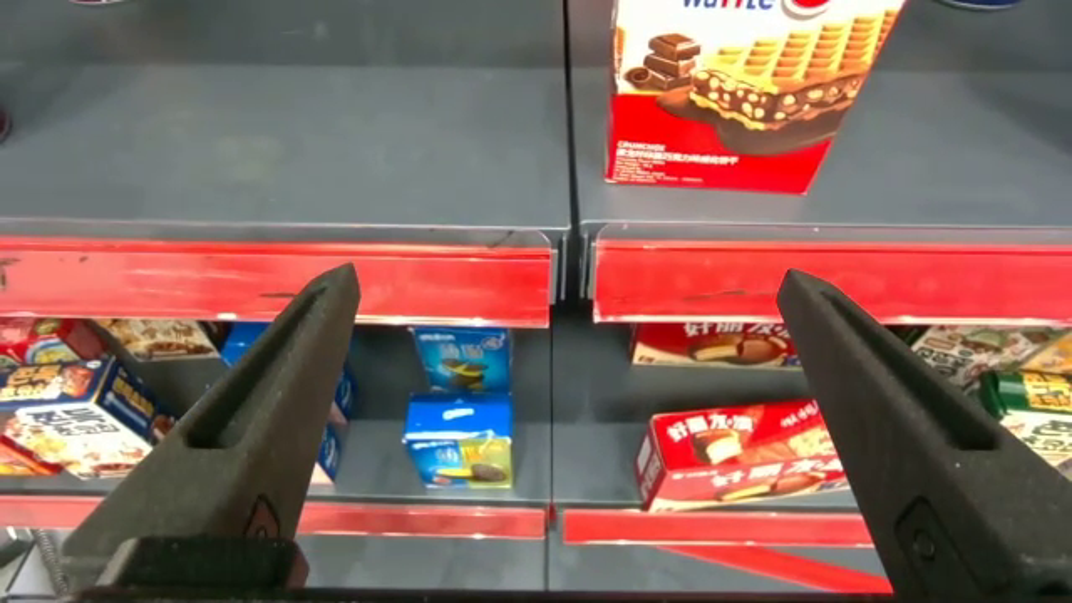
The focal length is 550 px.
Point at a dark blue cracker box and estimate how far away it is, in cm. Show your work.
Position in the image: (459, 424)
Edge pixels: (404, 441), (511, 441)
Apparent size = 511 - 404 = 107 px
Physical size ≈ 9.8 cm
Distance from the camera = focal length * physical size / apparent size = 550 * 9.8 / 107 = 50.4 cm
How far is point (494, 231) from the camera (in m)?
0.251
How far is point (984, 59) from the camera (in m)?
0.328
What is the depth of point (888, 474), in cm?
8.7
